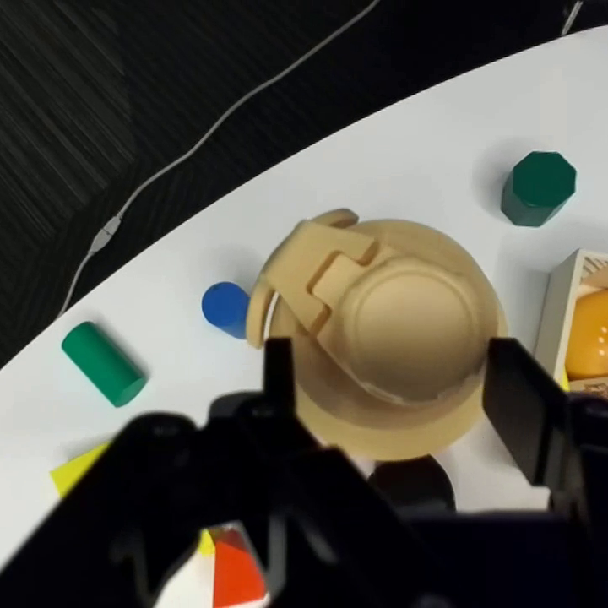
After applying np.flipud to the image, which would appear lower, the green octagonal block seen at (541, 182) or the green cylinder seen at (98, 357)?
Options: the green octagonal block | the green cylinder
the green octagonal block
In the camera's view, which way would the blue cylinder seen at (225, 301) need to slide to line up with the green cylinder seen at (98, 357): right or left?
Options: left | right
left
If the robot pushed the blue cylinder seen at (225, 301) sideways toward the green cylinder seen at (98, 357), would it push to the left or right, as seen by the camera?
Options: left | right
left
